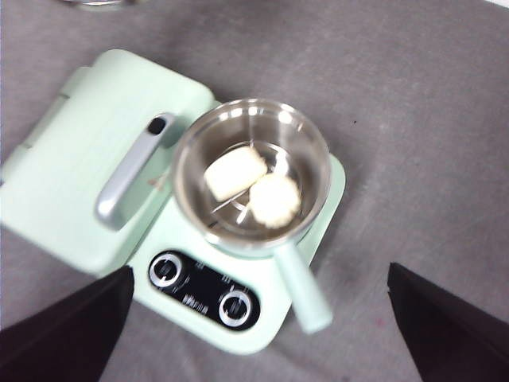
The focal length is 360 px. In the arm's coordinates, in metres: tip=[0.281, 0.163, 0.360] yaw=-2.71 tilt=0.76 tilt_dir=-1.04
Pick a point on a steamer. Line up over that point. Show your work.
Steamer: pixel (238, 119)
Where the gripper would land: (281, 315)
Offset right in the picture ~ -0.041 m
Offset up in the picture ~ 0.189 m
Picture right, in the arm's axes = (cos(yaw), sin(yaw)) = (cos(-2.71), sin(-2.71)) = (-0.908, -0.418)
Picture up, in the arm's axes = (-sin(yaw), cos(yaw)) = (0.418, -0.908)
Move = offset right * picture right + offset up * picture up = -0.041 * (-0.908, -0.418) + 0.189 * (0.418, -0.908) = (0.116, -0.154) m
Target = tip + move = (0.281, 0.163) + (0.116, -0.154) = (0.397, 0.009) m
Distance to move = sqrt(0.116**2 + (-0.154)**2) = 0.193 m
Lined up to begin with (within 0.02 m)? 0.193 >= 0.02, so no
